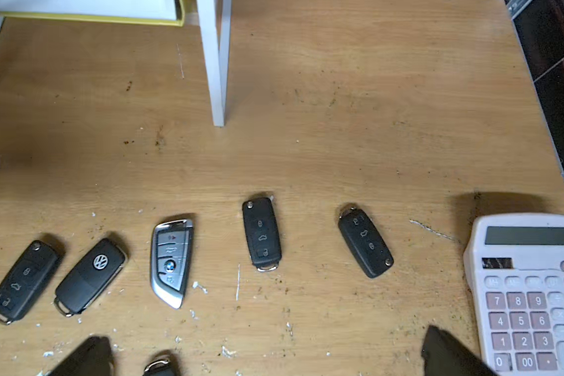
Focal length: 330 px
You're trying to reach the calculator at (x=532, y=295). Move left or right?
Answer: Right
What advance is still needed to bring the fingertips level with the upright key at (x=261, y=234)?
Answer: 208 mm
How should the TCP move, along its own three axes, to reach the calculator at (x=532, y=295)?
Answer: Right: 264 mm / down: 165 mm / forward: 176 mm
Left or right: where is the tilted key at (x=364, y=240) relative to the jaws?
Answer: Right
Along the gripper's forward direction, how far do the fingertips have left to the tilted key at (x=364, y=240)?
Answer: 211 mm
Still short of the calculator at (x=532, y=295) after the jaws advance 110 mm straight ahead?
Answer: Yes
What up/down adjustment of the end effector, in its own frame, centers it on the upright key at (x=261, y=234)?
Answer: Down: 124 mm
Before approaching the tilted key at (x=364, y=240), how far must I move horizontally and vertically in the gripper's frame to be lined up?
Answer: Right: 106 mm / down: 132 mm
